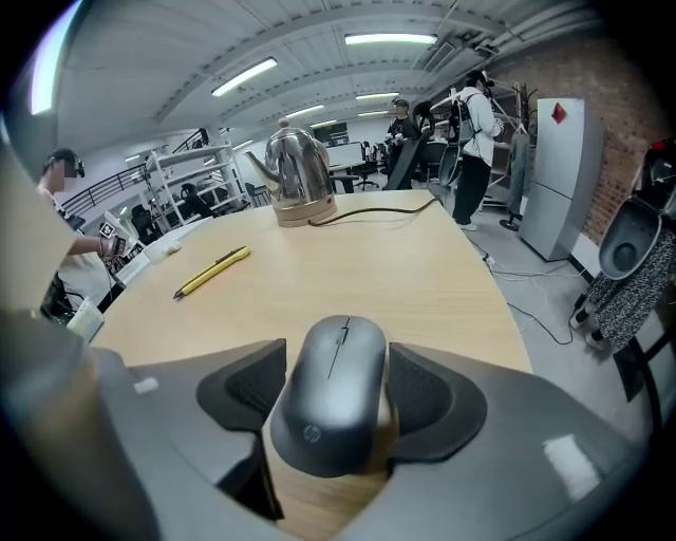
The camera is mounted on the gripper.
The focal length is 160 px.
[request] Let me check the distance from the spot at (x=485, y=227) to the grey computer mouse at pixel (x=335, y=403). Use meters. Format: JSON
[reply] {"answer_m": 2.370}
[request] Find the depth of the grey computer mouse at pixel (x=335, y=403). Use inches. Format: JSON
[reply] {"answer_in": 2.7}
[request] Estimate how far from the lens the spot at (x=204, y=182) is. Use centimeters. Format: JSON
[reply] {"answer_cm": 251.3}
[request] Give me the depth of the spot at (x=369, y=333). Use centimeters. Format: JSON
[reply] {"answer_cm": 10.0}
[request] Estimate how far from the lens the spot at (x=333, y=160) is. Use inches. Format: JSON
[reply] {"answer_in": 76.7}
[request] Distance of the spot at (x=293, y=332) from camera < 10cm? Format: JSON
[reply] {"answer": false}
